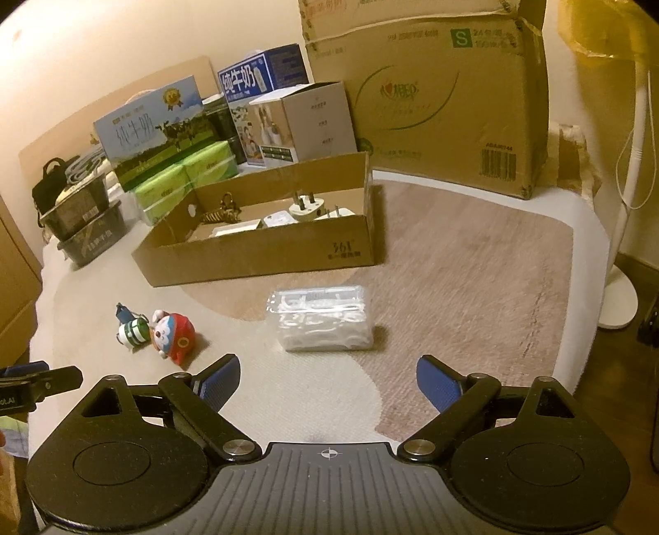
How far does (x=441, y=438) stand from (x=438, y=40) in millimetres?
464

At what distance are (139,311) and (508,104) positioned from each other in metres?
0.589

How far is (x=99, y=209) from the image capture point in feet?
1.888

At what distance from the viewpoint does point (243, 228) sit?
47.8 centimetres

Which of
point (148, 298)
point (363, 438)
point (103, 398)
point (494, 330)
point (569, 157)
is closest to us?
point (103, 398)

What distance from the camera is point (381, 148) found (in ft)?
1.690

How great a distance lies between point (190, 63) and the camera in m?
1.428

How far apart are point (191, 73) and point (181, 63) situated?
10.5cm

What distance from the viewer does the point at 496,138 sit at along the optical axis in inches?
13.96

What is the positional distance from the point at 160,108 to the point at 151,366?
24.07 inches

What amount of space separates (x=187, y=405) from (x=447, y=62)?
46.9 cm

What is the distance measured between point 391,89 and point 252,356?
44.0 cm

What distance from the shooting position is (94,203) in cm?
55.8

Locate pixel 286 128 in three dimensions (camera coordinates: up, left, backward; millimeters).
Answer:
(252, 71, -447)

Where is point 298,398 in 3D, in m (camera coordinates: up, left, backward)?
(-0.094, 0.026, -0.242)

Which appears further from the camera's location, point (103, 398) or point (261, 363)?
point (261, 363)

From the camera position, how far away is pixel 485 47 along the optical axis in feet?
0.885

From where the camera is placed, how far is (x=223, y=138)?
0.751 m

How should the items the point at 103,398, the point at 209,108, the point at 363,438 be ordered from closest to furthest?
the point at 103,398 < the point at 363,438 < the point at 209,108

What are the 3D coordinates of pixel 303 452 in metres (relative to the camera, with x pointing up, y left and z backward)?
(-0.035, 0.005, -0.057)

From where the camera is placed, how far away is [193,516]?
0.118ft

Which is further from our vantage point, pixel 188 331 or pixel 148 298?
pixel 148 298

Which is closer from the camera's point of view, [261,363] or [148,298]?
[261,363]
